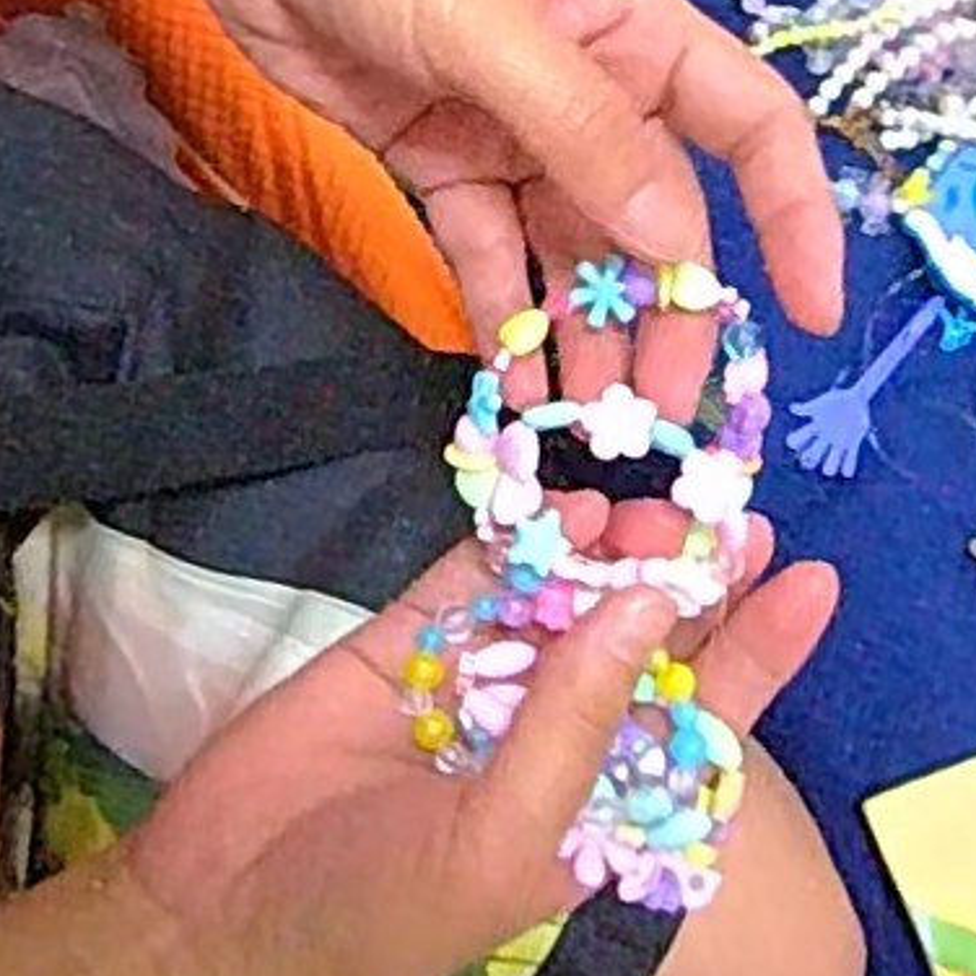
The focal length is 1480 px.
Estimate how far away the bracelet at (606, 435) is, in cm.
29.3
